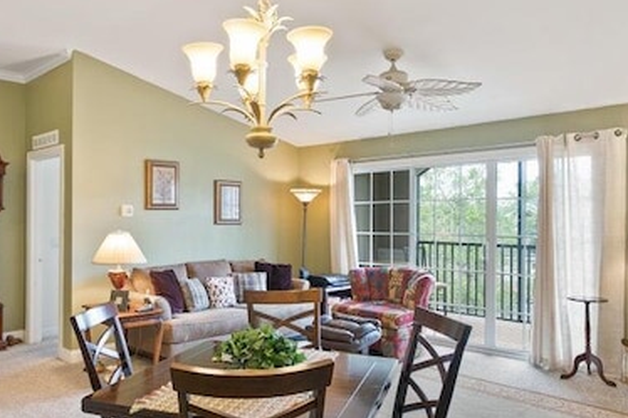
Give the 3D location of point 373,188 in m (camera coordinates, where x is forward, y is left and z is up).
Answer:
(6.82, -0.73, 0.25)

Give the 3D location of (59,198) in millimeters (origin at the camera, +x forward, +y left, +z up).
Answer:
(5031, 2575, 102)

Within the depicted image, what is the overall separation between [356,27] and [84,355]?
3.02 meters

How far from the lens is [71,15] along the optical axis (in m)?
4.12

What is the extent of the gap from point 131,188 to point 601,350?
469 cm

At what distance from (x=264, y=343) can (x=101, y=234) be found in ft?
11.7

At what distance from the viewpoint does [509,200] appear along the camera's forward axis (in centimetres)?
576

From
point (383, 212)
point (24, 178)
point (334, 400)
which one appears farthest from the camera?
point (383, 212)

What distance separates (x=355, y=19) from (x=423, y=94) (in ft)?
2.46

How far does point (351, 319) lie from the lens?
5.06m

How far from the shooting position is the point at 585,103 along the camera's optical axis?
5.05 m

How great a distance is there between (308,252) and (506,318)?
262 cm

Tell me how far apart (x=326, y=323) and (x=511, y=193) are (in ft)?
8.05

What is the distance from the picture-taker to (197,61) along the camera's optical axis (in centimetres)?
235

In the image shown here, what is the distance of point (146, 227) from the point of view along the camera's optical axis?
17.9ft

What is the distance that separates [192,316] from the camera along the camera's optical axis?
4857 millimetres

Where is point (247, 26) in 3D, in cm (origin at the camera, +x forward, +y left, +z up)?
(216, 28, 76)

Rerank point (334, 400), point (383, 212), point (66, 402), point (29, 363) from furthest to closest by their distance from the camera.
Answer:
point (383, 212) > point (29, 363) > point (66, 402) > point (334, 400)

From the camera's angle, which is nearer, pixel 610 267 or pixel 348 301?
pixel 610 267

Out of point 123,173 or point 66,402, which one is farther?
point 123,173

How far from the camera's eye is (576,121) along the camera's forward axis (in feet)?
17.1

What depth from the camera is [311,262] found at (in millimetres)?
7249
